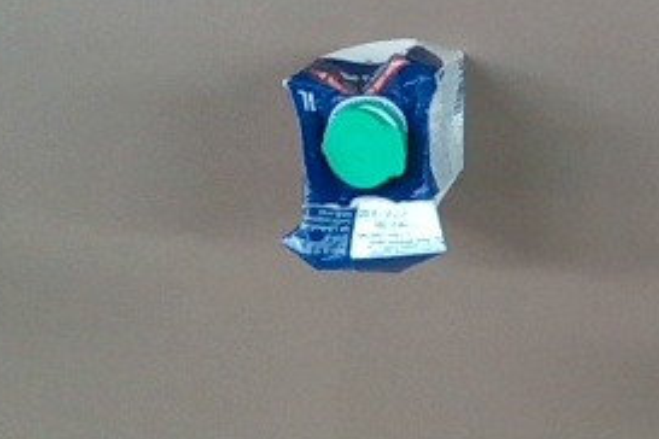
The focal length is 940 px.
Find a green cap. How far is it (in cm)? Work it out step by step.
Position in the image: (365, 126)
Endpoints: (364, 97), (364, 186)
Size in the image = 186 - 97 = 89 px
Physical size ≈ 3.3 cm
Depth = focal length · physical size / size in the image = 940 · 3.3 / 89 = 34.9 cm
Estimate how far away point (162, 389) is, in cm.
58.6
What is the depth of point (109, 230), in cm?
56.8
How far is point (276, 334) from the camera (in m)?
0.576
